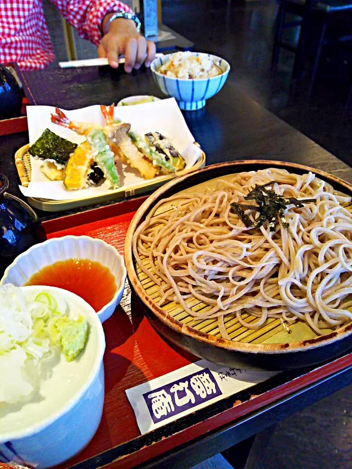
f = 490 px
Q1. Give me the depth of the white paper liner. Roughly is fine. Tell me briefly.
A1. About 0.69m.

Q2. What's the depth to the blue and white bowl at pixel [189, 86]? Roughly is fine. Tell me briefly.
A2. It's roughly 0.70m from the lens.

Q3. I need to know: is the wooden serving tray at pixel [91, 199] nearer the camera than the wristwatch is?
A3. yes

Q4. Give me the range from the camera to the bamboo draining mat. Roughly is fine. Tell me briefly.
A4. It's about 0.45m away.

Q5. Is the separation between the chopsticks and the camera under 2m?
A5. yes

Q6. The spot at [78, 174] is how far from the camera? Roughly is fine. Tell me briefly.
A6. That's 0.59m.

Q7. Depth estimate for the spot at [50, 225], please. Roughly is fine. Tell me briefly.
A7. 0.55m.

